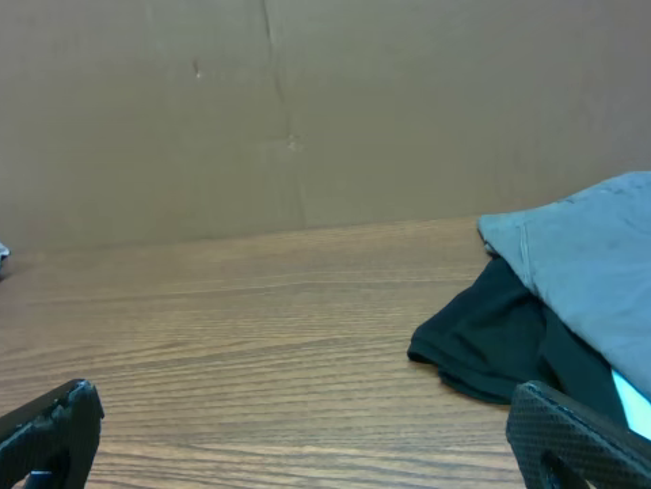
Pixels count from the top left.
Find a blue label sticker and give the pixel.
This image doesn't seem to have a blue label sticker in it.
black garment visible? Return a boolean.
true
